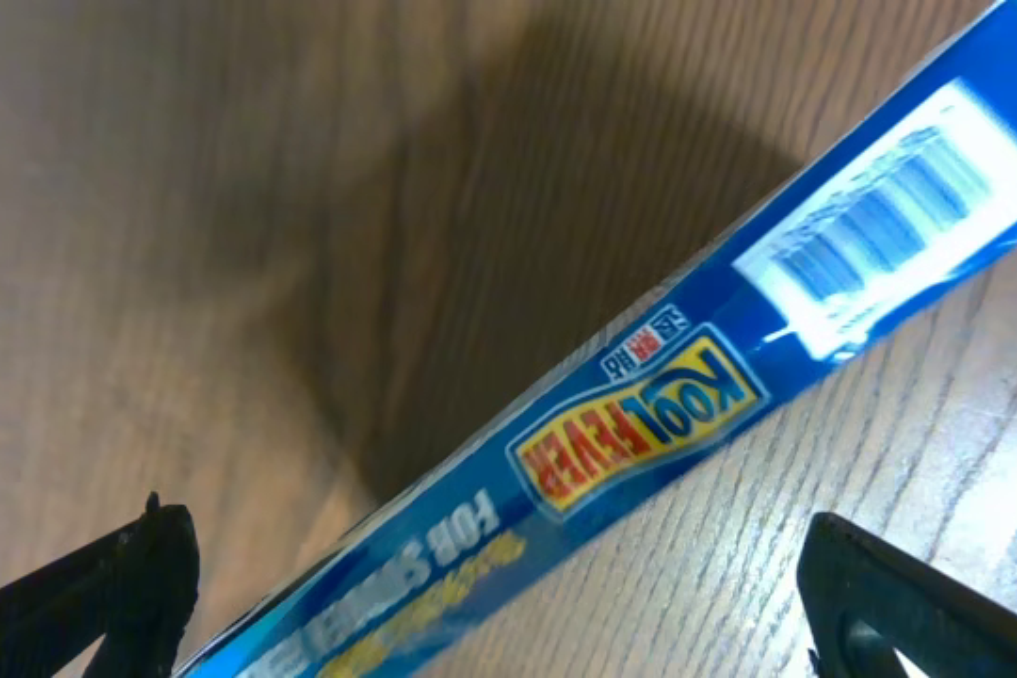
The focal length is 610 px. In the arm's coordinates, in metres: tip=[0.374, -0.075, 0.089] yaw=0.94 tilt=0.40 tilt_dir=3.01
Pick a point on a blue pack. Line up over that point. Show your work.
Blue pack: at (974, 159)
Where the gripper would land: (496, 560)
Gap right in the image ≈ 0.061 m
Gap up in the image ≈ 0.058 m
Image right, in the arm's axes = (cos(yaw), sin(yaw)) = (cos(0.94), sin(0.94)) = (0.590, 0.808)
Image up, in the arm's axes = (-sin(yaw), cos(yaw)) = (-0.808, 0.590)
Move = gap right × image right + gap up × image up = 0.061 × (0.590, 0.808) + 0.058 × (-0.808, 0.590) = (-0.011, 0.084) m
Target = tip + move = (0.374, -0.075) + (-0.011, 0.084) = (0.363, 0.009) m
Length of the move = √((-0.011)² + 0.084²) = 0.085 m
Lined up before the move (within 0.02 m)? 0.085 ≥ 0.02, so no
